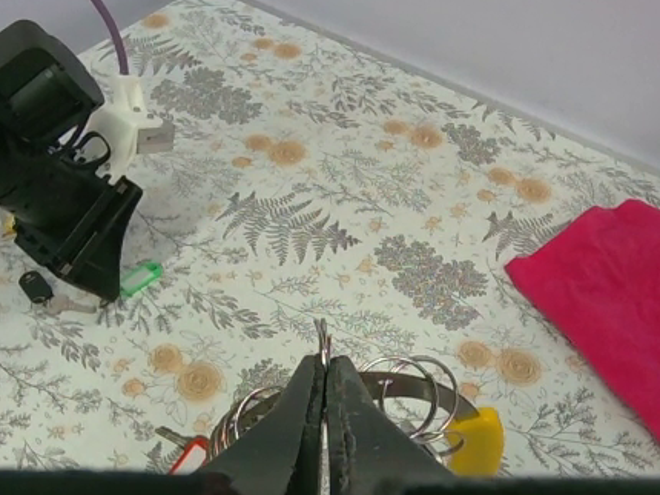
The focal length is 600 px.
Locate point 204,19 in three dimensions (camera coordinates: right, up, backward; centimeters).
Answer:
(-18.9, 34.2, -93.0)

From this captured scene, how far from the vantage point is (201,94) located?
804 mm

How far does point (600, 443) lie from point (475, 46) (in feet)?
1.724

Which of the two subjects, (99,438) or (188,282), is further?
(188,282)

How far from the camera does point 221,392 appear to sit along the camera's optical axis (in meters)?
0.520

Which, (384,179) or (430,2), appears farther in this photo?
(430,2)

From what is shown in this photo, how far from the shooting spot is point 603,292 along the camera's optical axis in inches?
22.45

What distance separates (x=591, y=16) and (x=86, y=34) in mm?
716

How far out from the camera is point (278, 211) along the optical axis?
0.666 m

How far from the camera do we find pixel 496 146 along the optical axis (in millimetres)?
742

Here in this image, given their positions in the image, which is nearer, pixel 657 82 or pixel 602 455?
pixel 602 455

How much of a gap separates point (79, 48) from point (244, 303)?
58.6 cm

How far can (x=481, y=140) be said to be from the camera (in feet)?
2.462

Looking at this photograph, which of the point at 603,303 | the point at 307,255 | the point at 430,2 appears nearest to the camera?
the point at 603,303

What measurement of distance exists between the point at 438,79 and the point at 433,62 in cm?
2.9

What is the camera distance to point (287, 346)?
1.812 ft

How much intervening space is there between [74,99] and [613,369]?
1.588 feet

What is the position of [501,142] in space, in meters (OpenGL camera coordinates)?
(0.210, 0.128, -0.749)

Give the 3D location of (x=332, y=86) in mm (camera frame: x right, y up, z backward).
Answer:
(3, 212, -818)

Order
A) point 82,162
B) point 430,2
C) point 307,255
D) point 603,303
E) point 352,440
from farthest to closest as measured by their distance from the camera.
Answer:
point 430,2
point 307,255
point 603,303
point 82,162
point 352,440

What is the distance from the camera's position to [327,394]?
4.51 inches

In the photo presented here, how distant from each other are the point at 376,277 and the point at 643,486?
574 mm

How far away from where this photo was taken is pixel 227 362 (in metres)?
0.541
